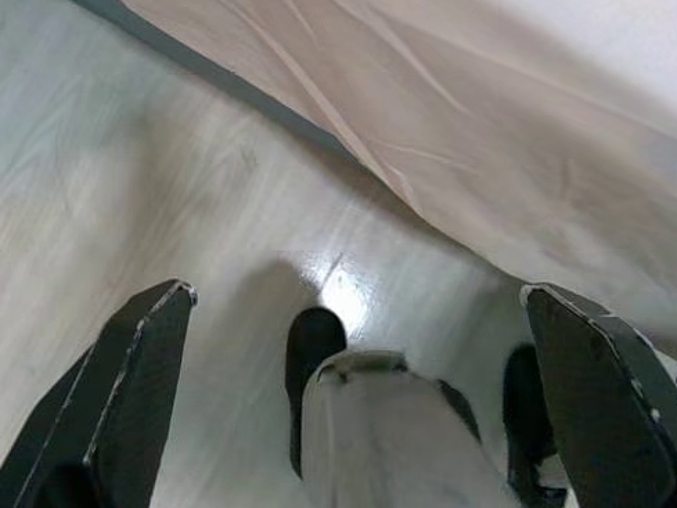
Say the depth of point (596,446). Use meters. Point (596,446) sits 0.086 meters from the camera.
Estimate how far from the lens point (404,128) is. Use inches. Relative to the camera, point (404,128) sits at a depth of 13.9 inches.
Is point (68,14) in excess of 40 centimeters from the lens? yes
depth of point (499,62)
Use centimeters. Point (499,62) sits 24.8 centimeters from the camera.
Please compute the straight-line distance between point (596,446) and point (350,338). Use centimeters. Straight-line distance, point (596,446) to point (350,338): 56.8 centimeters.
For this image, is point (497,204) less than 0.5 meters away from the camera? yes
